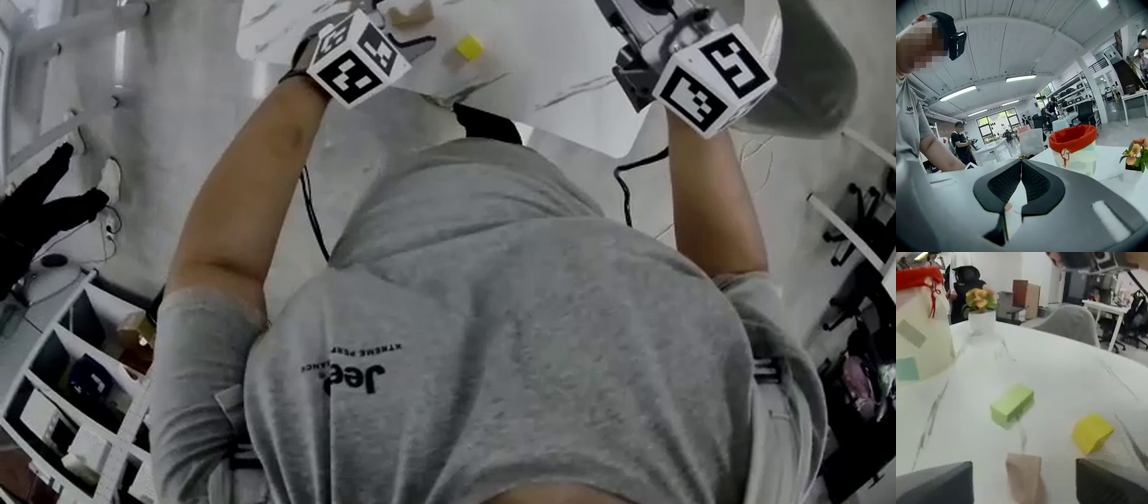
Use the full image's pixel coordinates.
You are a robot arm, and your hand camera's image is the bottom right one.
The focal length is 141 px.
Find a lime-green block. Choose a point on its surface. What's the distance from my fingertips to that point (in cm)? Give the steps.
Where the fingertips would meet: at (1032, 457), depth: about 11.0 cm
Lime-green block: at (1012, 404), depth: about 18.3 cm
Forward = object depth - fingertip depth = 18.3 - 11.0 = 7.3 cm
Right of the fingertips: about -2.2 cm
Down from the fingertips: about -3.7 cm
Straight-line distance = sqrt(forward^2 + right^2 + down^2) = sqrt(7.3^2 + (-2.2)^2 + (-3.7)^2) = 8.5 cm
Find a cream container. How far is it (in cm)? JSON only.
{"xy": [902, 329], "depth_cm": 17.2}
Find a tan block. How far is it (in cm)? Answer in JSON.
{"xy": [1020, 492], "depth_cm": 11.3}
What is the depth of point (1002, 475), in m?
0.131
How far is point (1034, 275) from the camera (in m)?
3.123
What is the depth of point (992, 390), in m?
0.232
